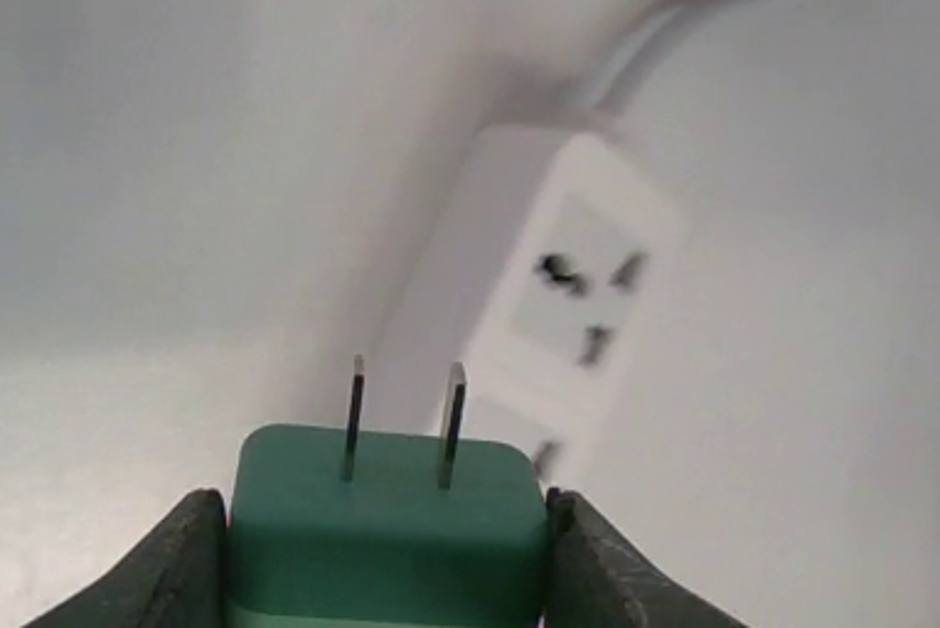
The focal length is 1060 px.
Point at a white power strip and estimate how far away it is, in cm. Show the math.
Pixel: (542, 272)
Opposite edges: (425, 249), (633, 346)
Span in the image = sqrt((633 - 425)^2 + (346 - 249)^2) = 230 px
Physical span: about 5.5 cm
Distance from the camera = focal length * physical span / span in the image = 1060 * 5.5 / 230 = 25.3 cm
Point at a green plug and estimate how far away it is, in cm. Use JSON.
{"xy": [390, 523], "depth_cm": 12.9}
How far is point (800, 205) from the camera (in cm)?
32.9
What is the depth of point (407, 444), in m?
0.144
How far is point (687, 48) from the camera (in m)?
0.286
